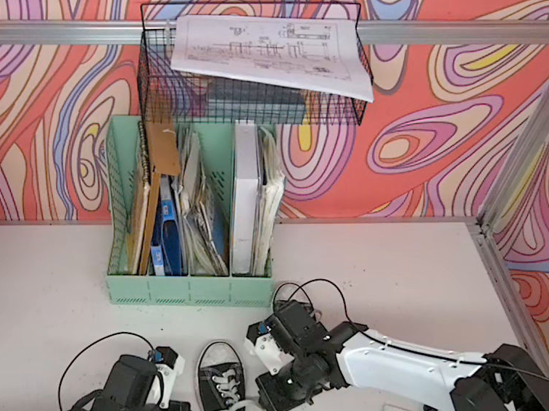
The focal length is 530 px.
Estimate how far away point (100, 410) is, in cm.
70.9
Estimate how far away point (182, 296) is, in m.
1.06
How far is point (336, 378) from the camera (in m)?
0.69
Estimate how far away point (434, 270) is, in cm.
114.3
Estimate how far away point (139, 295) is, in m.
1.06
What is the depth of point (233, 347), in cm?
97.8
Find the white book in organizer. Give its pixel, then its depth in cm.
(240, 264), 110.1 cm
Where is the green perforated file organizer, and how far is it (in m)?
(122, 288), 1.040 m
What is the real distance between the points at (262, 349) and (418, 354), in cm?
32.4
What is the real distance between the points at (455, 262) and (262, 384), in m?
0.59
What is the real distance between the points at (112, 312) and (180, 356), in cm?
27.5
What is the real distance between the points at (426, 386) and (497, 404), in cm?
7.7
